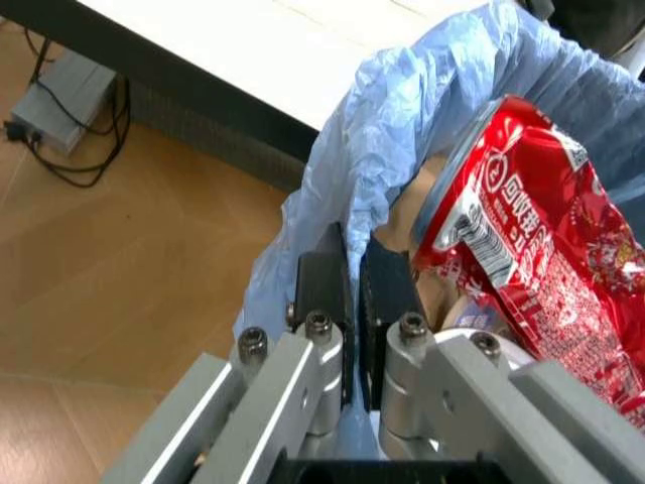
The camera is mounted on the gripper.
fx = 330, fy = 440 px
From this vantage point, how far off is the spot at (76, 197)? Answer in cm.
About 84.6 cm from the camera.
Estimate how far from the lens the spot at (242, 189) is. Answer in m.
Somewhere near 1.117 m.
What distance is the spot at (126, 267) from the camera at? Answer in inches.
33.4 in from the camera.
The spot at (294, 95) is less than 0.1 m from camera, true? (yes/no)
No.
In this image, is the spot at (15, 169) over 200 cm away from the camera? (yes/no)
No.
